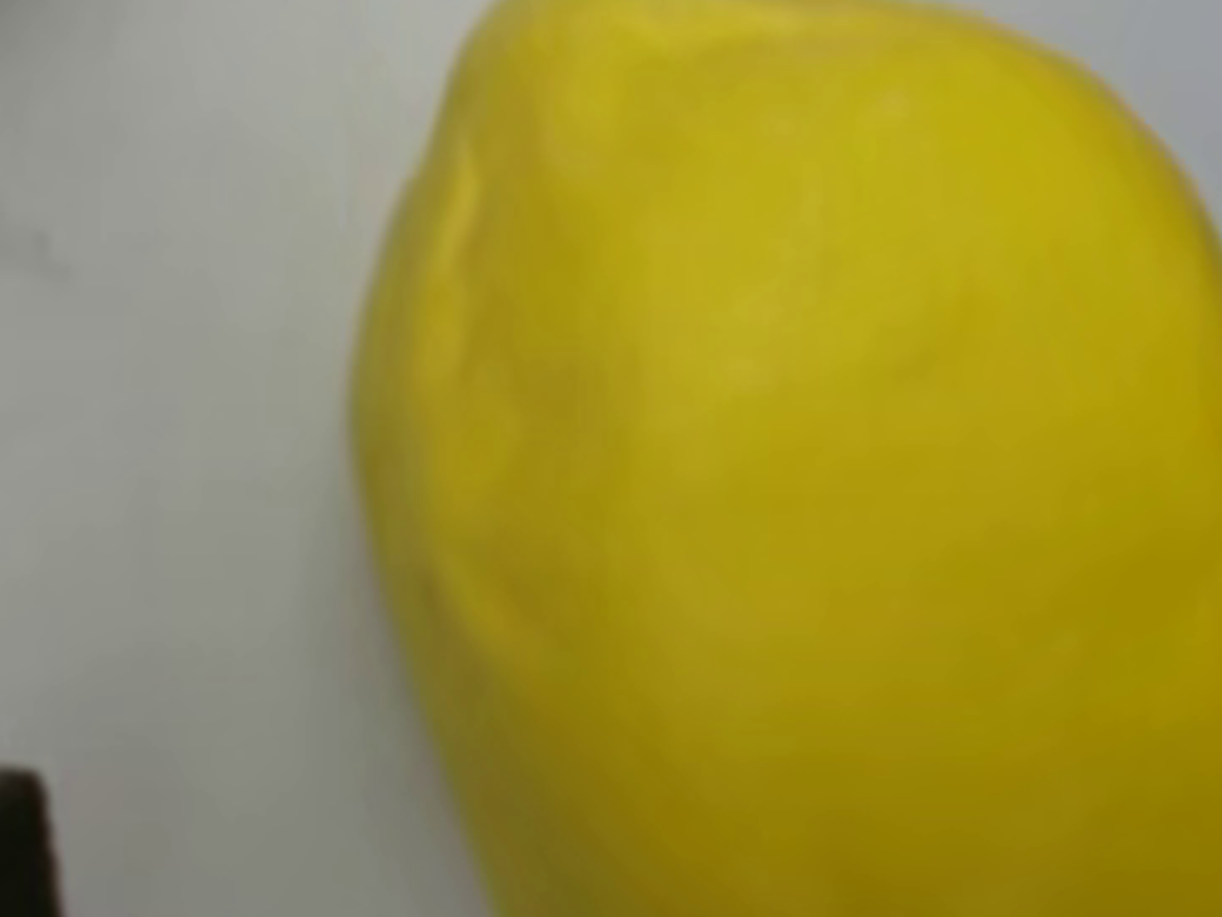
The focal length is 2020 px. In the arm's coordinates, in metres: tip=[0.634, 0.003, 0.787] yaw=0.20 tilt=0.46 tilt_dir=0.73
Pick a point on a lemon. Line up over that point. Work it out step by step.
Lemon: at (851, 562)
Going straight down, the gripper lands at: (848, 871)
Gap right in the picture ≈ 0.000 m
Gap up in the picture ≈ 0.019 m
Picture right, in the arm's axes = (cos(yaw), sin(yaw)) = (cos(0.20), sin(0.20)) = (0.980, 0.199)
Picture up, in the arm's axes = (-sin(yaw), cos(yaw)) = (-0.199, 0.980)
Move = gap right * picture right + gap up * picture up = 0.000 * (0.980, 0.199) + 0.019 * (-0.199, 0.980) = (-0.004, 0.019) m
Goal = tip + move = (0.634, 0.003) + (-0.004, 0.019) = (0.630, 0.022) m
Length of the move = sqrt((-0.004)^2 + 0.019^2) = 0.019 m
Lined up before moving (within 0.02 m)? 0.019 < 0.02, so yes
